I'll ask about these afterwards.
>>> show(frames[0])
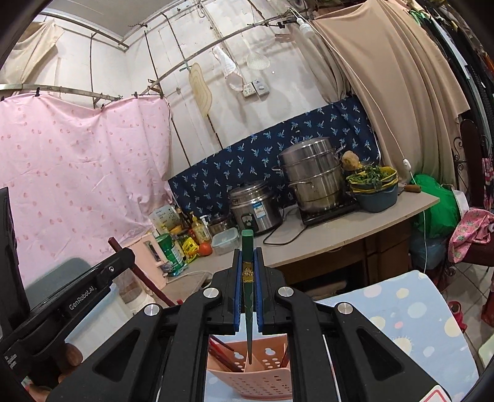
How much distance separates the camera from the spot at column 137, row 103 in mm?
1016
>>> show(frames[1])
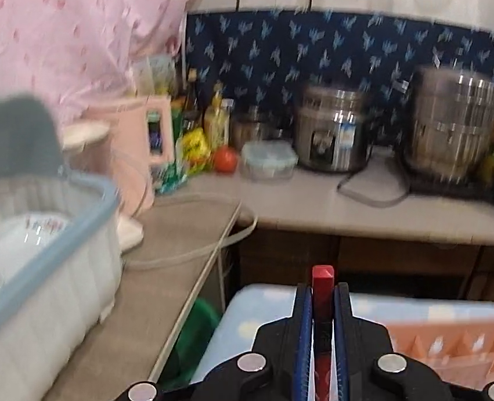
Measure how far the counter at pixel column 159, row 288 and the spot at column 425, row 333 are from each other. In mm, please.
403
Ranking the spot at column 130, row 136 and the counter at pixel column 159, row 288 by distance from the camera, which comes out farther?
spot at column 130, row 136
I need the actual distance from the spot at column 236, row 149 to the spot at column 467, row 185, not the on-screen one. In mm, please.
773
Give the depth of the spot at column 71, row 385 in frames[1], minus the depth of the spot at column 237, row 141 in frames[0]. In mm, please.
-914
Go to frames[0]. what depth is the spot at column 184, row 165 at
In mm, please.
1392
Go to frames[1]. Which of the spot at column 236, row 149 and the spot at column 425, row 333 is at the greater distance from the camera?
spot at column 236, row 149
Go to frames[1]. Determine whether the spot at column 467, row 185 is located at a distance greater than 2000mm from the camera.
no
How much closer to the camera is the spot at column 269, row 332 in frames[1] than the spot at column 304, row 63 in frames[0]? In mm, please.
954
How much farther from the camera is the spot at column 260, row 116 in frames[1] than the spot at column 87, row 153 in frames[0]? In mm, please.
563
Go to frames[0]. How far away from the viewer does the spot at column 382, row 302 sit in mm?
327
